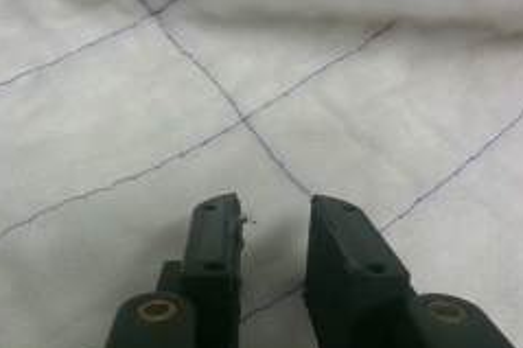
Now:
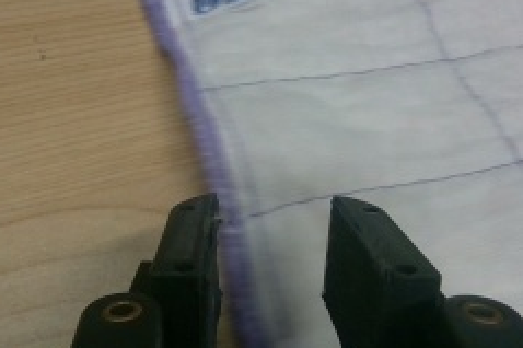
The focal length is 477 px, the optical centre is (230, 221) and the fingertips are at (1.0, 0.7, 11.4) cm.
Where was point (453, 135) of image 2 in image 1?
[162, 111]
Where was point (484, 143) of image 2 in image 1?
[202, 109]
